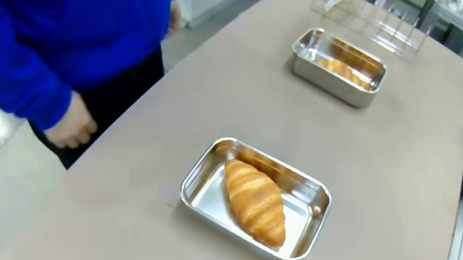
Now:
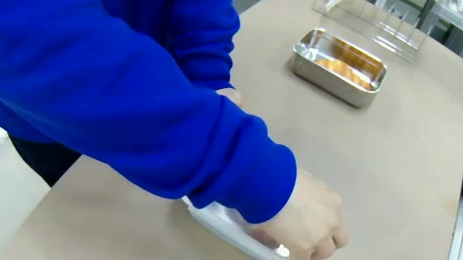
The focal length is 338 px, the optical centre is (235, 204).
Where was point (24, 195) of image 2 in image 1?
[24, 196]
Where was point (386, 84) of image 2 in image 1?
[385, 84]
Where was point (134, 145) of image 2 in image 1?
moved
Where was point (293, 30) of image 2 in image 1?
[292, 30]
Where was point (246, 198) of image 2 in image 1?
moved
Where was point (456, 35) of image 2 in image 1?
[455, 35]
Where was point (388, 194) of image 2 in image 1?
[387, 194]
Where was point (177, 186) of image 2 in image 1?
moved
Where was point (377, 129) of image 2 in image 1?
[376, 129]
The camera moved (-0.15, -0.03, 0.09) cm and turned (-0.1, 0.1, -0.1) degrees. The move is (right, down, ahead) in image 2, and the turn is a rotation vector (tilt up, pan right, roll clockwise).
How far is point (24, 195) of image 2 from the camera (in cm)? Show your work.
Match in image 1: (24, 196)
Lens distortion: too large to triangulate
Depth ≈ 141.4 cm
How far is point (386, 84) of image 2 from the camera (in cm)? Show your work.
Match in image 1: (385, 84)
Lens distortion: too large to triangulate
Depth ≈ 66.5 cm
